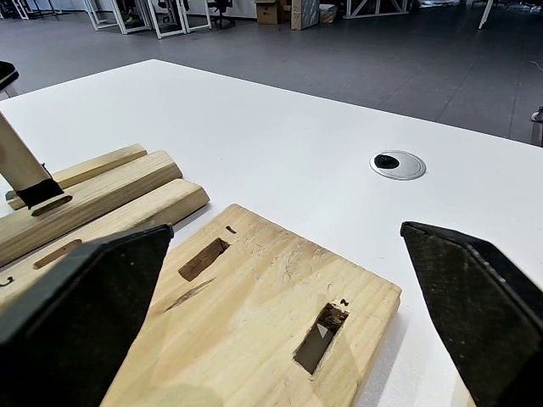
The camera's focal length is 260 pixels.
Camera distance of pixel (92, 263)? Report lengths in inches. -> 2.3in.
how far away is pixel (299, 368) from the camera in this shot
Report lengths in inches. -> 4.7in.
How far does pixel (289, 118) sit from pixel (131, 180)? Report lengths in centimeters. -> 23.8cm.
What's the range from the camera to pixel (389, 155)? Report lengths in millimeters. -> 299mm.
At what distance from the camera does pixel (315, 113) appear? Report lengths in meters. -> 0.396m.
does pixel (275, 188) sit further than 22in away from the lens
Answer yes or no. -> No.
